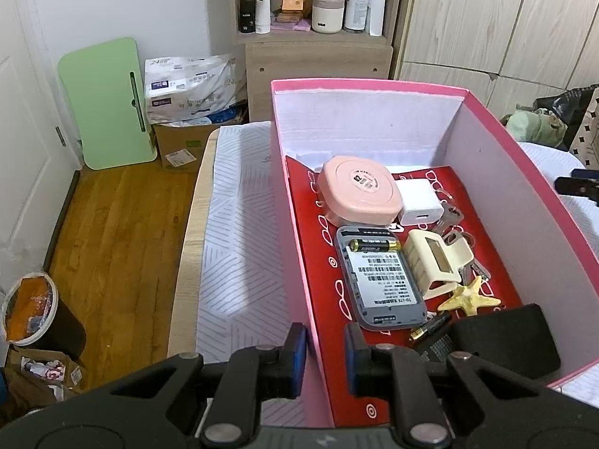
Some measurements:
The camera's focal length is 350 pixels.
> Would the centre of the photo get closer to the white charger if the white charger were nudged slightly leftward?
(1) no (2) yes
2
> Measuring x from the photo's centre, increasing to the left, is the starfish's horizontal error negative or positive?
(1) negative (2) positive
1
